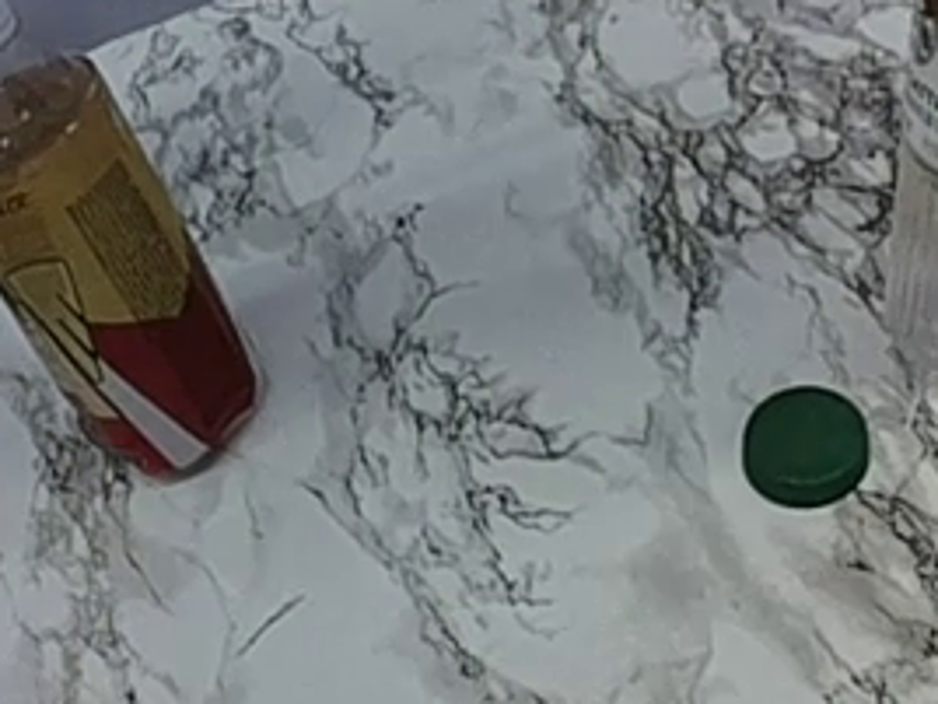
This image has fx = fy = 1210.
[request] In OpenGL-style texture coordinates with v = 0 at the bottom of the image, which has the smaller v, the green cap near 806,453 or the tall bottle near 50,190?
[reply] the green cap
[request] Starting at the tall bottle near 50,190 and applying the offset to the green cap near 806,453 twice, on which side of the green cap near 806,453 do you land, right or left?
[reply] right
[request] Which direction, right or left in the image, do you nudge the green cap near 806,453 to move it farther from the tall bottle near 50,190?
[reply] right
